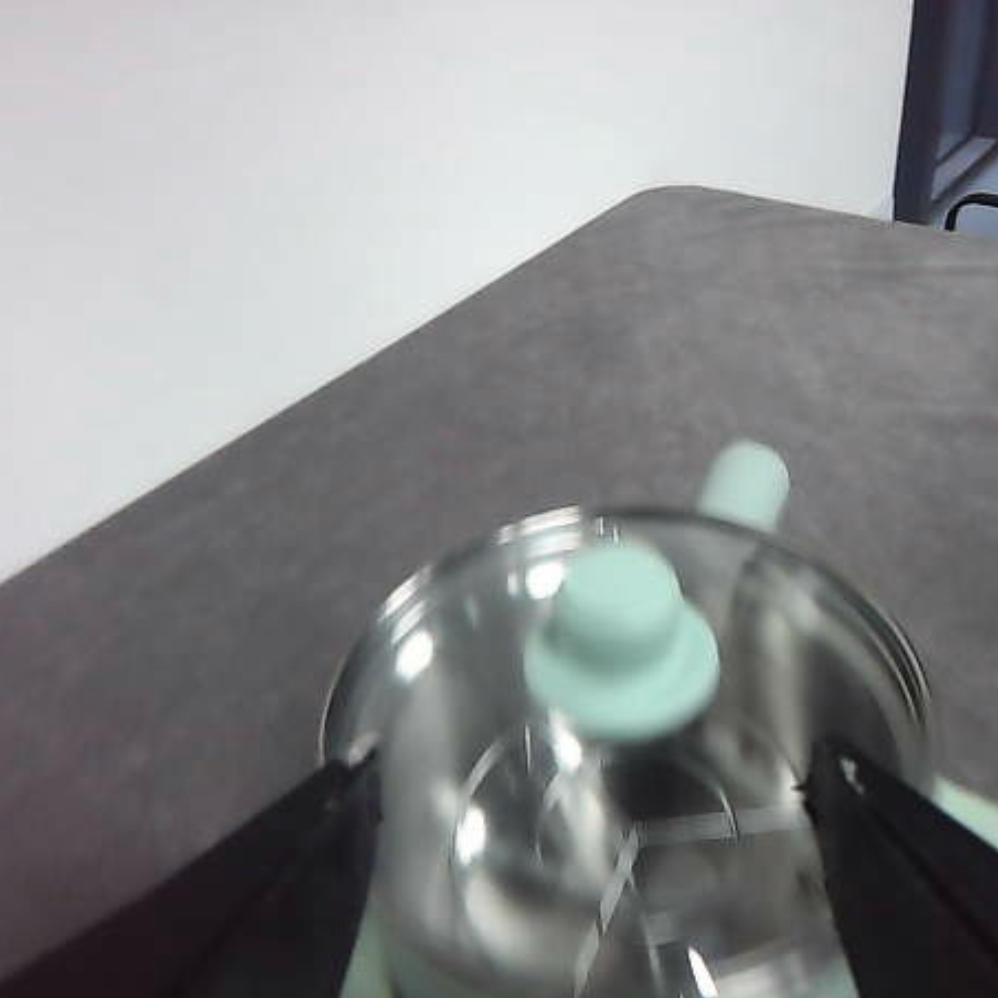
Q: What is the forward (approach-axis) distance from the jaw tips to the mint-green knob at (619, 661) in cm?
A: 10.9
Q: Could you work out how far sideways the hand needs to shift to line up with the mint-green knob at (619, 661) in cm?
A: 0.5 to the right
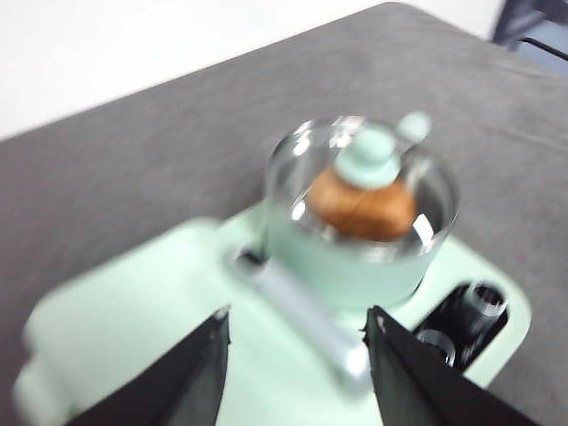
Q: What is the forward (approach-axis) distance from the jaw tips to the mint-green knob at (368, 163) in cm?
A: 22.8
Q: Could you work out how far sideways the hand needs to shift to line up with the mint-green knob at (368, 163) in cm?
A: 5.1 to the right
